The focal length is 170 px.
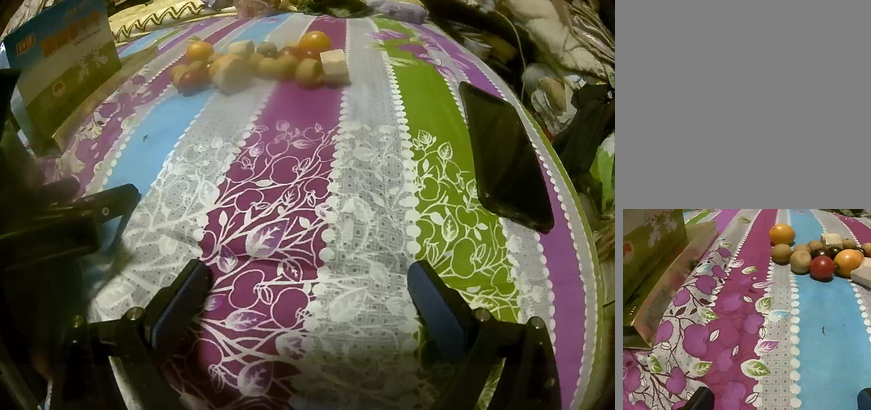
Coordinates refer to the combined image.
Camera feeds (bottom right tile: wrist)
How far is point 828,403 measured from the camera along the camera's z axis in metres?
0.08

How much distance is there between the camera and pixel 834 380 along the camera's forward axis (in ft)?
0.30

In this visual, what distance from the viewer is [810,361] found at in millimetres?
106

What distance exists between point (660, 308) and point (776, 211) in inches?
15.38

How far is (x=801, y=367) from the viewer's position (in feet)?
0.34

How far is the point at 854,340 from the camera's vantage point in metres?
0.11

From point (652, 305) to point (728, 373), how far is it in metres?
0.09

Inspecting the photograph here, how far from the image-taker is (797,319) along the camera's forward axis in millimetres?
132

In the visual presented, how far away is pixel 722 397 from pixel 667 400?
42 mm

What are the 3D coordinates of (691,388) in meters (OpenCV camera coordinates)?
(-0.040, 0.050, 0.103)

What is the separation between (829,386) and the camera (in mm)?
91

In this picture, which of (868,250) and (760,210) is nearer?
(868,250)

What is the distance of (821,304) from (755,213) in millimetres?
355

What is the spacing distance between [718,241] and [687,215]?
1.317ft

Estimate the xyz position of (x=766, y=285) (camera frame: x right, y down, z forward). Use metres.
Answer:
(0.019, -0.023, 0.167)

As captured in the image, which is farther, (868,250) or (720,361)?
(868,250)

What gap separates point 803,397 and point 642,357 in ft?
0.41

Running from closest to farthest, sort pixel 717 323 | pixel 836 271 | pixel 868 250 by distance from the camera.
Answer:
pixel 717 323, pixel 836 271, pixel 868 250

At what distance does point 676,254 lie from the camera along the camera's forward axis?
0.18 m

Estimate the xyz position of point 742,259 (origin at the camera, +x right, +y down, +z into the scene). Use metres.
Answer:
(-0.008, -0.065, 0.217)

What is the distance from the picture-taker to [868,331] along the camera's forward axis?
0.12 metres

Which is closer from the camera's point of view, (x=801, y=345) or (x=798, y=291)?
(x=801, y=345)

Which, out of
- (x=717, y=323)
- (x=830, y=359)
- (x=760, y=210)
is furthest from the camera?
(x=760, y=210)
